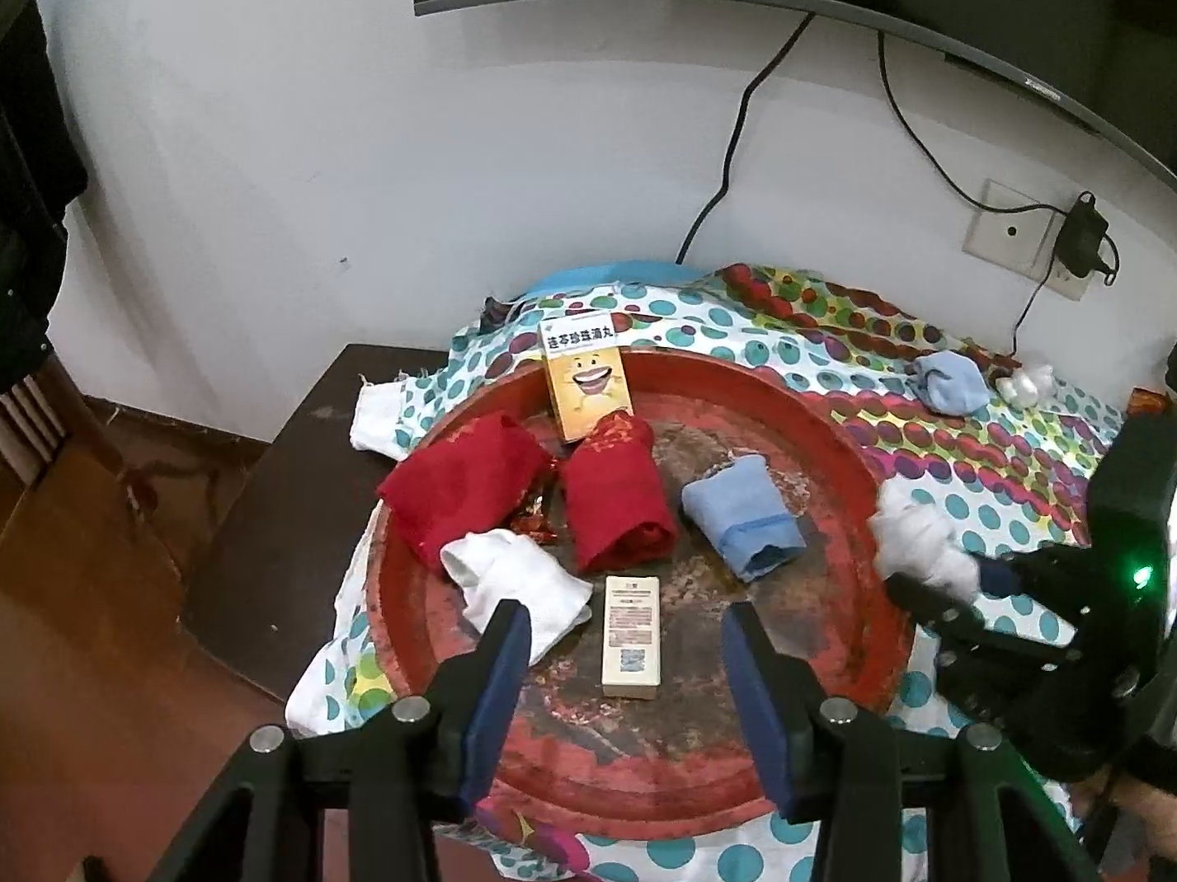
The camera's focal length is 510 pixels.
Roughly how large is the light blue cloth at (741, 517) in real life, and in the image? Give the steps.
Actual size ≈ 6.9 cm
Endpoints: (718, 472), (770, 571)
Size in the image = √((770 − 718)² + (571 − 472)²) = 112 px
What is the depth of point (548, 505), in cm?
32.6
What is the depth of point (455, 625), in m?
0.274
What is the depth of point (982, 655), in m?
0.149
